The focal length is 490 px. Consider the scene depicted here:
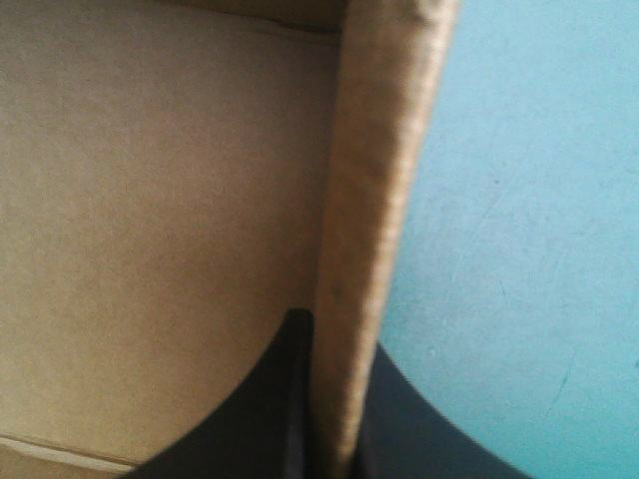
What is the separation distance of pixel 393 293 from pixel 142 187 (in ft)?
0.447

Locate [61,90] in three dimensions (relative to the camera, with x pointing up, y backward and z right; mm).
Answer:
(41, -163, -84)

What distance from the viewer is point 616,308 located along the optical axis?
0.808 feet

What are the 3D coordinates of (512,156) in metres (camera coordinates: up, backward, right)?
(0.030, -0.246, 0.096)

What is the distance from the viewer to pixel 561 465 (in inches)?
9.87

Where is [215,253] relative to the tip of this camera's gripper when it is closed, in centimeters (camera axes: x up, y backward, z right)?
(1.9, -5.2, -3.8)

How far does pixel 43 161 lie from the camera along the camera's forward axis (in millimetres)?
168

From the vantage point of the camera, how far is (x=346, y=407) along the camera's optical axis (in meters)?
0.080

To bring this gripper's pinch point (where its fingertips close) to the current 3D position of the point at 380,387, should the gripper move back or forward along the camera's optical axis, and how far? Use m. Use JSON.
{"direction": "back", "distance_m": 0.037}

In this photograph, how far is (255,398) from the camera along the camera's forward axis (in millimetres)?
80

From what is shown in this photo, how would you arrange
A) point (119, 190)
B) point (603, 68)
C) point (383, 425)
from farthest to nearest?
point (603, 68)
point (119, 190)
point (383, 425)

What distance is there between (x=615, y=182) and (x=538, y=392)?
111mm

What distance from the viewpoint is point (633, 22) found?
9.54 inches

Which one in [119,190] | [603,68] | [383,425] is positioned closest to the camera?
[383,425]

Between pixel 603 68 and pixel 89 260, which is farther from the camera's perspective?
pixel 603 68

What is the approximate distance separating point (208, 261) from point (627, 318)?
0.681 feet

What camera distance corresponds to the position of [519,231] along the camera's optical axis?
0.809ft

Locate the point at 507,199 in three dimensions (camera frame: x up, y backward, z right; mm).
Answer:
(9, -246, 94)

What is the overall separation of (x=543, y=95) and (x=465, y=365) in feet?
0.459

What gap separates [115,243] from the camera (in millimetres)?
174

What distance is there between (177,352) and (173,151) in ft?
0.240

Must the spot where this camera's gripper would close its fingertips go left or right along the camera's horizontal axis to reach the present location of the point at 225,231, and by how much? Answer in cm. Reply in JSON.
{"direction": "left", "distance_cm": 3.4}

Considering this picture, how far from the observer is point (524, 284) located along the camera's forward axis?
0.812 feet

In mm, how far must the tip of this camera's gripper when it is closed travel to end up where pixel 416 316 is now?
137

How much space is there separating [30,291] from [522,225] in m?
0.216

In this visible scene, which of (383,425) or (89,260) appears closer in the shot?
(383,425)

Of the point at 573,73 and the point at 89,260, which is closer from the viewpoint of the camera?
the point at 89,260
